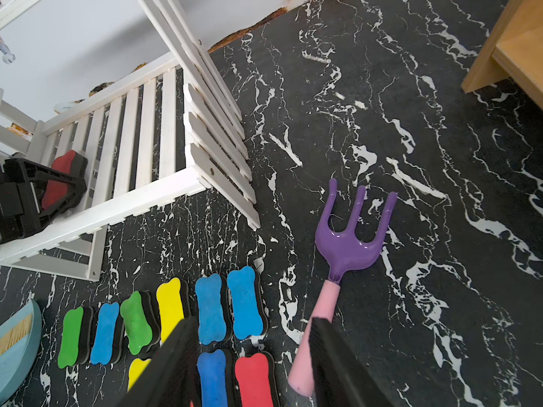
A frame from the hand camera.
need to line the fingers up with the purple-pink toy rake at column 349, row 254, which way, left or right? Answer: Right.
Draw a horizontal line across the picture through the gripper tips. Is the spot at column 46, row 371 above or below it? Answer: Below.
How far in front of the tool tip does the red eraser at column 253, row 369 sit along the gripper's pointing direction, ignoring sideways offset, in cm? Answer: 9.4 centimetres.
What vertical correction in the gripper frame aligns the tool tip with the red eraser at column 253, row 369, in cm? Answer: Down 18.8 centimetres.
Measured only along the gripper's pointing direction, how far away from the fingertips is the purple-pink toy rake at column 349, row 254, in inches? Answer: 6.2 inches.
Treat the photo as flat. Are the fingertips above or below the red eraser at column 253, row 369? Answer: Above.
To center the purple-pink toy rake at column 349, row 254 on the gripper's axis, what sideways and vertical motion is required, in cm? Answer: Right 10.3 centimetres / down 10.0 centimetres.
